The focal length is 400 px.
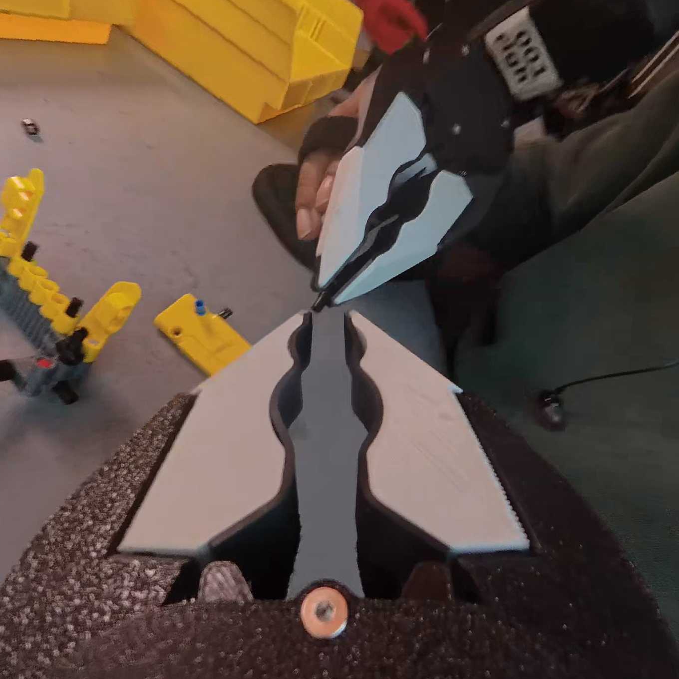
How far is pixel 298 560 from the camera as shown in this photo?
165mm

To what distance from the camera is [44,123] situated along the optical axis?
25.7 centimetres

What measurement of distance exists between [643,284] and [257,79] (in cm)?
34.9

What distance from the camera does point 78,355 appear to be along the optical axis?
15.0 centimetres

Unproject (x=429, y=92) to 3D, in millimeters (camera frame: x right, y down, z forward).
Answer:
(43, -118, 200)

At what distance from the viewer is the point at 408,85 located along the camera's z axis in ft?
0.645

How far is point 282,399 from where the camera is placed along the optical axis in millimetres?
95

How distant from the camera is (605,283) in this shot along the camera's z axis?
9.76 inches

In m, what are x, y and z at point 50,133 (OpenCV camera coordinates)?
(-0.180, -0.127, 0.255)

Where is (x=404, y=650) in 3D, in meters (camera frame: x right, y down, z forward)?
(0.008, 0.038, 0.047)

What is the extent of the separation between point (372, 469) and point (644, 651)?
1.75 inches

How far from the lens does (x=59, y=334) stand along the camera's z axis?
156mm

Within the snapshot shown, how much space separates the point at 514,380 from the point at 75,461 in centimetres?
23.2

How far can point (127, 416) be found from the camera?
6.63 inches

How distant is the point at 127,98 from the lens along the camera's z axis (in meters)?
0.323

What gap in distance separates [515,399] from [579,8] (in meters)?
0.184
